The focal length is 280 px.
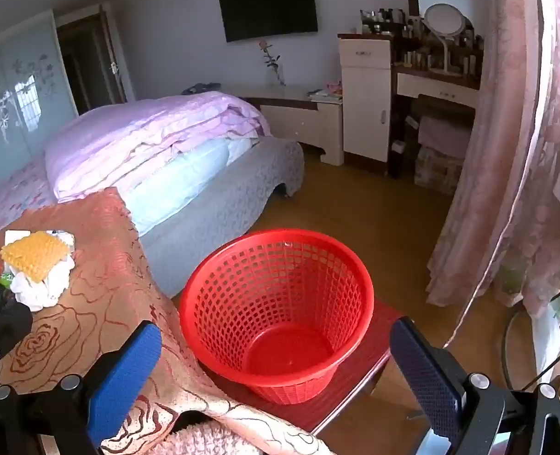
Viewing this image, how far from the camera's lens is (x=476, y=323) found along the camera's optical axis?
750 mm

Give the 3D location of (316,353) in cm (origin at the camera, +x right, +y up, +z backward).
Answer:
(5.7, -19.3, -40.6)

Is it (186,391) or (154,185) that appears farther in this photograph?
(154,185)

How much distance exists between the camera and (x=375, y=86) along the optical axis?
1255 millimetres

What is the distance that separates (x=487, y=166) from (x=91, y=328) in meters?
0.72

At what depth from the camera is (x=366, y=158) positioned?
1567 mm

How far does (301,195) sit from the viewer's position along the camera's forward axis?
1457 mm

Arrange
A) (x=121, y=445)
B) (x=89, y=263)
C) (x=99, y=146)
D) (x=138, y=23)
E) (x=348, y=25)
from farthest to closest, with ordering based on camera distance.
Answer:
(x=138, y=23)
(x=348, y=25)
(x=99, y=146)
(x=89, y=263)
(x=121, y=445)

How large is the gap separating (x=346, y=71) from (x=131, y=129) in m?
1.07

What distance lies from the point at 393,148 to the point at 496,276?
0.92 metres

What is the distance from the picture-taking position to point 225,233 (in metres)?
1.12

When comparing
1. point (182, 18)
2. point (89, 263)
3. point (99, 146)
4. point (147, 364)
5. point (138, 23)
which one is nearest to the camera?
point (147, 364)

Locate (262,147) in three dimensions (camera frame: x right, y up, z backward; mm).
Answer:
(-79, 365, -1262)

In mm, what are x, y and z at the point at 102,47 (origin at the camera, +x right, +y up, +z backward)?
(-2477, 2612, -2807)

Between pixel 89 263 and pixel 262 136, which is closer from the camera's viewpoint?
pixel 89 263

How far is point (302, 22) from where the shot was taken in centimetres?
158.7

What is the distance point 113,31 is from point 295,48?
336.5 centimetres

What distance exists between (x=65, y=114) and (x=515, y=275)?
437.0 centimetres

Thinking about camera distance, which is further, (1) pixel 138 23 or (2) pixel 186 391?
(1) pixel 138 23

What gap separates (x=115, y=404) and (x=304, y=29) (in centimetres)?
212.3

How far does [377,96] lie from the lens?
4.226ft

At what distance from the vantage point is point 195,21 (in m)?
2.16

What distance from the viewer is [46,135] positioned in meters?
2.55
